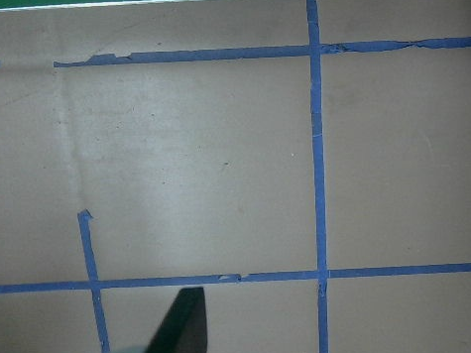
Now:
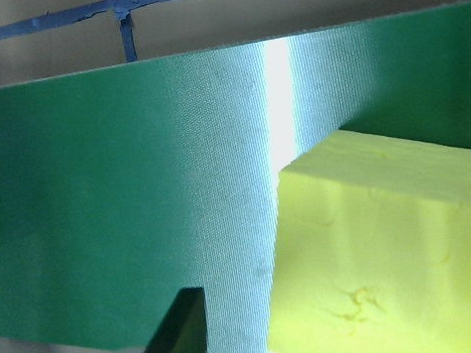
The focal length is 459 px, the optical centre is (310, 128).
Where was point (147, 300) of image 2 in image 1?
out of view
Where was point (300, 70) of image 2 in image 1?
out of view
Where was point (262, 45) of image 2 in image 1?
out of view
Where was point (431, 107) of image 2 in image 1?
out of view
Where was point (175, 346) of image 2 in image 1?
on the gripper
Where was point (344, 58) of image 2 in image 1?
out of view
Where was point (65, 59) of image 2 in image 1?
out of view
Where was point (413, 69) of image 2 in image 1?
out of view
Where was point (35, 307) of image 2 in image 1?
out of view
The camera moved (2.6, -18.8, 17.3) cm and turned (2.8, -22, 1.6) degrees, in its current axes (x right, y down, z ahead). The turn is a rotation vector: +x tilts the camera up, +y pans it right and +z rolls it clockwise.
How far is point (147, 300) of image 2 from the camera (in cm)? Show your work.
In image 1: out of view, so can't triangulate
Depth by eye: about 23.4 cm
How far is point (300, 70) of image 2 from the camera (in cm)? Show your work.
In image 1: out of view, so can't triangulate
Depth by eye: about 18.4 cm
